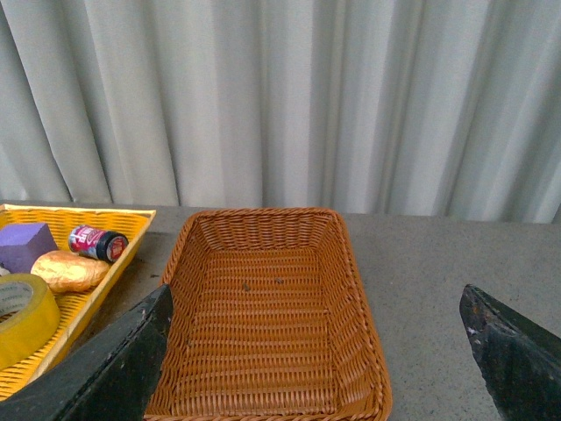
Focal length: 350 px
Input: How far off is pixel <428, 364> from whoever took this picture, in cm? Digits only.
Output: 38.9
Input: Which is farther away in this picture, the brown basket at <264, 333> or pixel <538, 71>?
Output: pixel <538, 71>
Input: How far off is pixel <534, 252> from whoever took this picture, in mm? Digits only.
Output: 576
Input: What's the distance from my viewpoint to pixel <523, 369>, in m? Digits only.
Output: 0.077
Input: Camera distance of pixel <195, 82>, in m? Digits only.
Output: 0.585
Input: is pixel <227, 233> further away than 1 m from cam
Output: no
